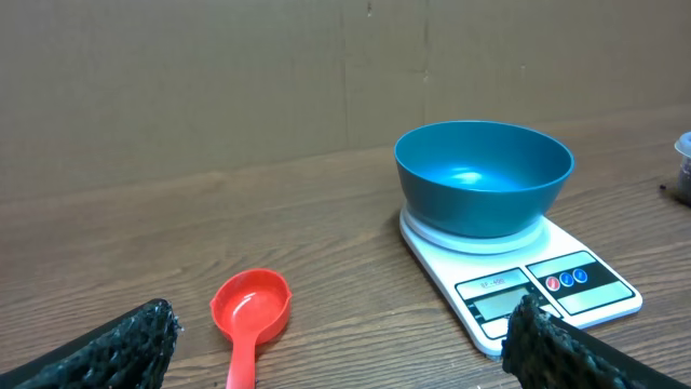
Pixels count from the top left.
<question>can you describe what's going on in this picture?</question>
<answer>a teal bowl sits on a white digital kitchen scale on a wooden-looking surface, with a red scoop lying off to the left. two dark gripper fingers poke in from the bottom corners, and there's a plain brownish backdrop behind everything. part of another container is just visible at the right edge.</answer>
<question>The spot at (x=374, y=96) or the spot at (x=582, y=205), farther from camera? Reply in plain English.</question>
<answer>The spot at (x=374, y=96) sits farther back.</answer>
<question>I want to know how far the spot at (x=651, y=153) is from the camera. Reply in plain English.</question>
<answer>Around 54.5 cm.</answer>
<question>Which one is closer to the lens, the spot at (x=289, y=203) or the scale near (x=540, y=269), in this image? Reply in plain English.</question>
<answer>That's the scale near (x=540, y=269).</answer>
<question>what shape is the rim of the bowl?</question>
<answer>round</answer>
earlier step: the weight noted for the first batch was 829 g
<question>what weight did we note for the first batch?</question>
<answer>829 g</answer>
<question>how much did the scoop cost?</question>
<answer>i can't tell its price from a photo.</answer>
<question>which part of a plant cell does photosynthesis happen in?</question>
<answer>the chloroplasts</answer>
